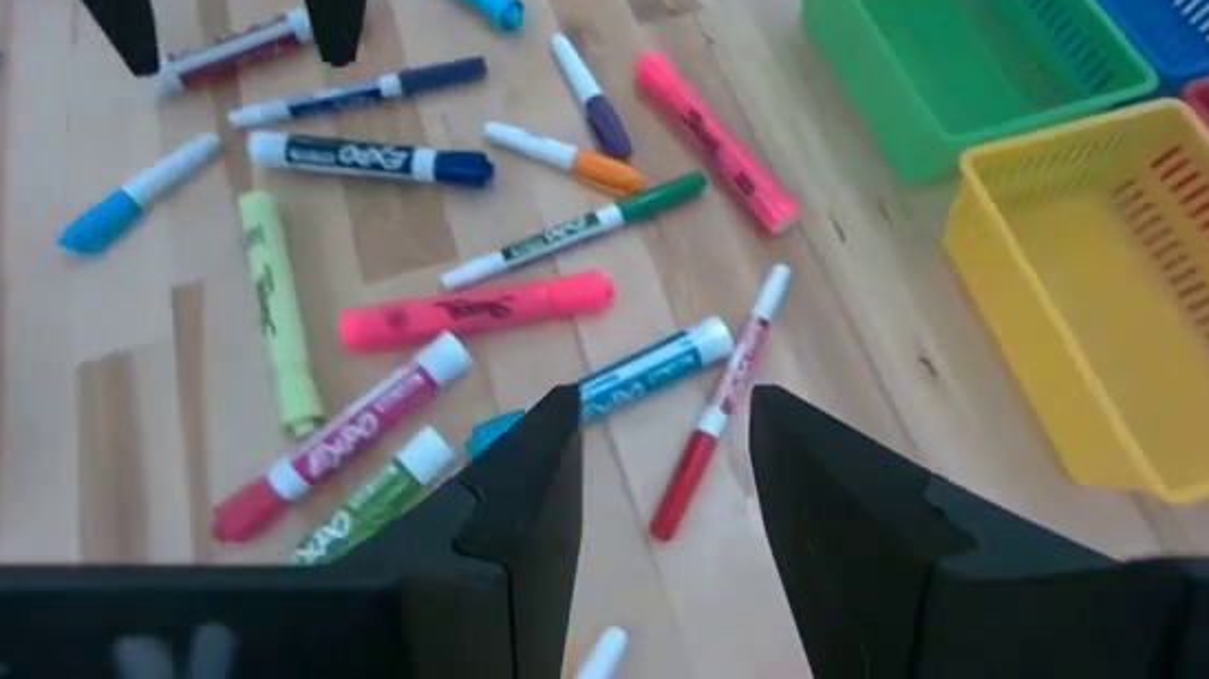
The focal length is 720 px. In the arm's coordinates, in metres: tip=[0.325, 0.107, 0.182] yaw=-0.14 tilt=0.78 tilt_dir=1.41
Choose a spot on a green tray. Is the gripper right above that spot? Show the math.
Green tray: pixel (974, 18)
Spot straight below the gripper: (613, 532)
Gap right in the image ≈ 0.207 m
Gap up in the image ≈ 0.276 m
Image right, in the arm's axes = (cos(yaw), sin(yaw)) = (cos(-0.14), sin(-0.14)) = (0.990, -0.140)
Image up, in the arm's axes = (-sin(yaw), cos(yaw)) = (0.140, 0.990)
Move = gap right * image right + gap up * image up = 0.207 * (0.990, -0.140) + 0.276 * (0.140, 0.990) = (0.244, 0.244) m
Target = tip + move = (0.325, 0.107) + (0.244, 0.244) = (0.569, 0.351) m
Length of the move = sqrt(0.244^2 + 0.244^2) = 0.345 m
Lined up (within 0.02 m)? 0.345 >= 0.02, so no
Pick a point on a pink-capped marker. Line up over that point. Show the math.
Pink-capped marker: pixel (713, 404)
Spot straight below the gripper: (613, 532)
Gap right in the image ≈ 0.042 m
Gap up in the image ≈ 0.051 m
Image right, in the arm's axes = (cos(yaw), sin(yaw)) = (cos(-0.14), sin(-0.14)) = (0.990, -0.140)
Image up, in the arm's axes = (-sin(yaw), cos(yaw)) = (0.140, 0.990)
Move = gap right * image right + gap up * image up = 0.042 * (0.990, -0.140) + 0.051 * (0.140, 0.990) = (0.049, 0.045) m
Target = tip + move = (0.325, 0.107) + (0.049, 0.045) = (0.374, 0.152) m
Length of the move = sqrt(0.049^2 + 0.045^2) = 0.067 m
Lined up before the move (within 0.02 m)? 0.067 >= 0.02, so no
